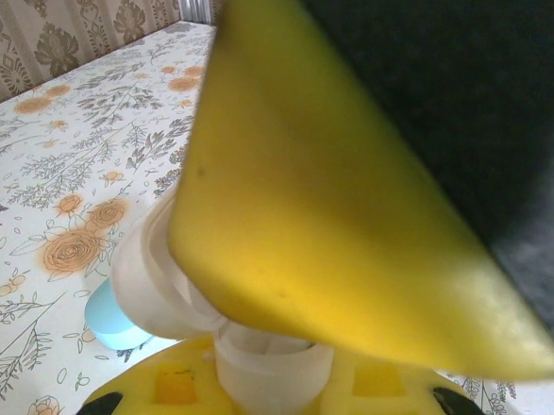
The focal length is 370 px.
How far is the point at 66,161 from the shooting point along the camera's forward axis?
35.1 centimetres

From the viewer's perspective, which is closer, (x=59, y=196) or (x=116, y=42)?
(x=59, y=196)

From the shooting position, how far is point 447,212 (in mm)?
29

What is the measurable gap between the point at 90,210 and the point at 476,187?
1.053 feet

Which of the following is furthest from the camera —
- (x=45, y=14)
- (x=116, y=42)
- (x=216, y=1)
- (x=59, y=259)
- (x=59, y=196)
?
(x=216, y=1)

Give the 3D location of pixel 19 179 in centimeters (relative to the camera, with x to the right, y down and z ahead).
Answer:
(-23.7, -2.6, 33.1)

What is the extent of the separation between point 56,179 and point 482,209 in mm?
374

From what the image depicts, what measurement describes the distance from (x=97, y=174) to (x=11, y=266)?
0.364 feet

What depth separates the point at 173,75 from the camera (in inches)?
19.45

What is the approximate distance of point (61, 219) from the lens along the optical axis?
0.960 ft

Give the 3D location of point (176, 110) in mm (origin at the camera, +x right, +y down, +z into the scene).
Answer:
(-115, -112, 423)

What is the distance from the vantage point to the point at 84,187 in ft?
1.060

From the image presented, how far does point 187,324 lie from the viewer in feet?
0.181

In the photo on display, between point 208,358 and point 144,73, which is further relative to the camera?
point 144,73

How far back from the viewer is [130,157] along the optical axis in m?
0.355

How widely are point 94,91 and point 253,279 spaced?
0.508 meters

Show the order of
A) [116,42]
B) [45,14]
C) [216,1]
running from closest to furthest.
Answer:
1. [45,14]
2. [116,42]
3. [216,1]

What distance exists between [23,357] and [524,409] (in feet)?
0.912

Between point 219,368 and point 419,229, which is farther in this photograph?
point 219,368

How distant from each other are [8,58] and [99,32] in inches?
5.70

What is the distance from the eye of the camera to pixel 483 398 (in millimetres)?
194

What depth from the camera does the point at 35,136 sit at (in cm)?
38.6

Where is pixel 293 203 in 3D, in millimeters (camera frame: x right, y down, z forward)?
(1, 0, 33)
